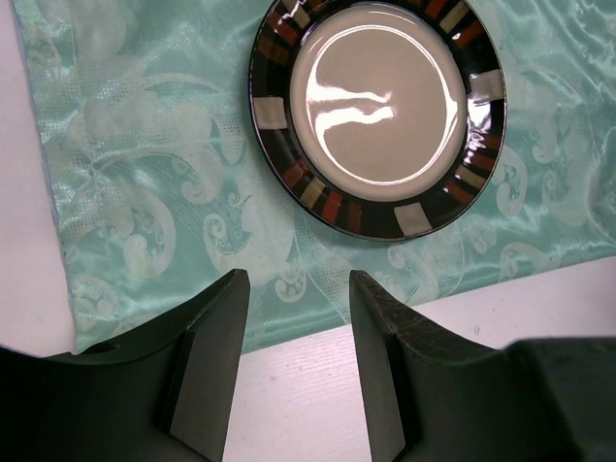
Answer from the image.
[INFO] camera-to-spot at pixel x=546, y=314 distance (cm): 37.4
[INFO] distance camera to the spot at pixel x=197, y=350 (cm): 8.7
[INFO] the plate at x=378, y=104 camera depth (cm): 31.3
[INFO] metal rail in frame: no
